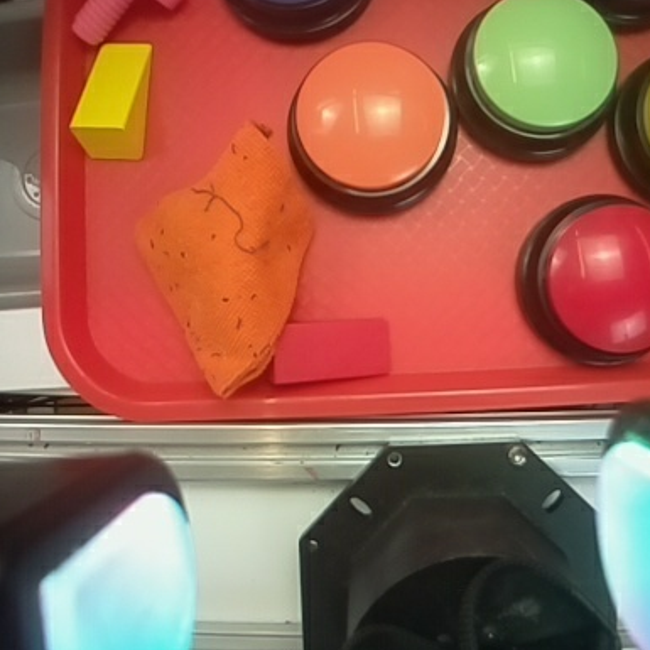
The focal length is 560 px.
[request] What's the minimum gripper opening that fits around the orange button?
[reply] 0.079m
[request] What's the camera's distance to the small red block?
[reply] 0.284m
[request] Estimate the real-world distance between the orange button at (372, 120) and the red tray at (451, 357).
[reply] 0.127m
